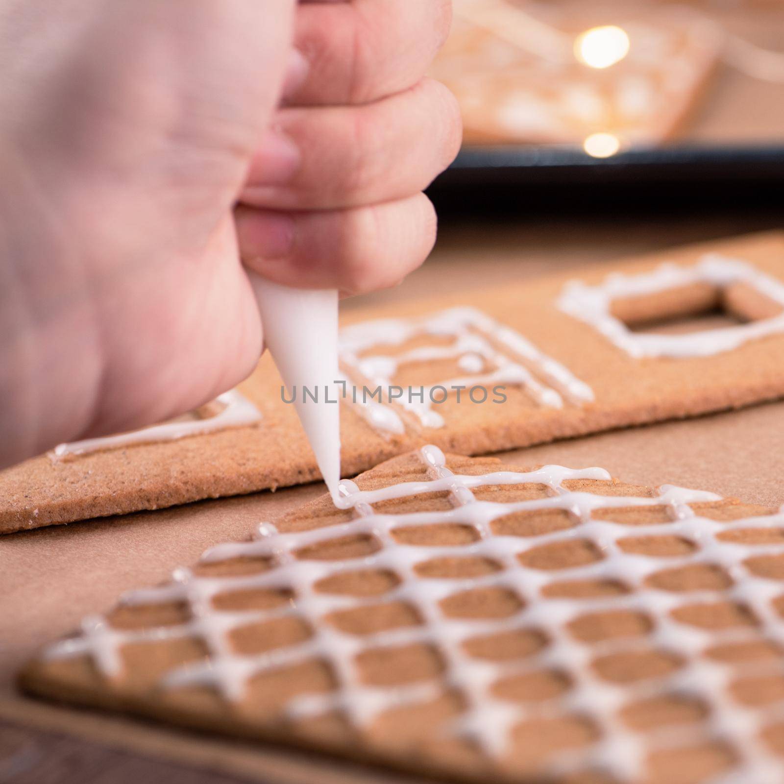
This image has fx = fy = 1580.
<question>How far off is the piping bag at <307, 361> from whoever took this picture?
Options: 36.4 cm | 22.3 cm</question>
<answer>36.4 cm</answer>
